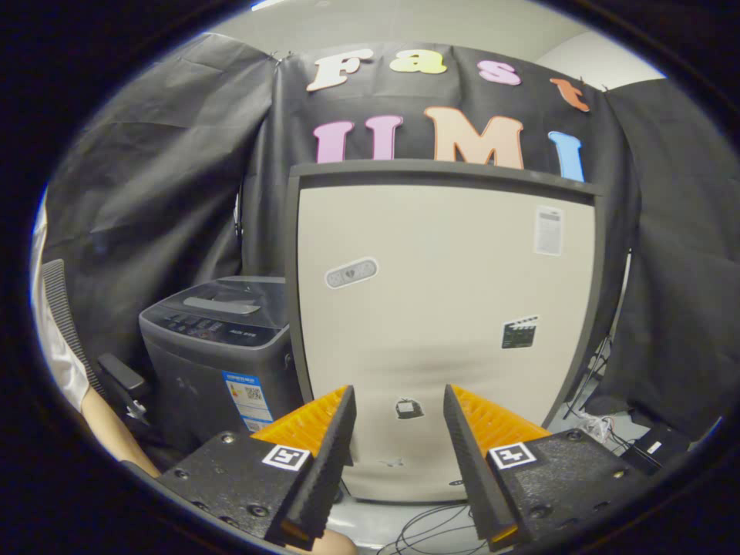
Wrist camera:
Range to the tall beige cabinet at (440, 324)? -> 23 cm.
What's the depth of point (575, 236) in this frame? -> 19 cm.
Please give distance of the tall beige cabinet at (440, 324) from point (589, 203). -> 23 cm.
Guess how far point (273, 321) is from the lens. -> 37 cm.
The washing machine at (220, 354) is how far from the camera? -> 28 cm.
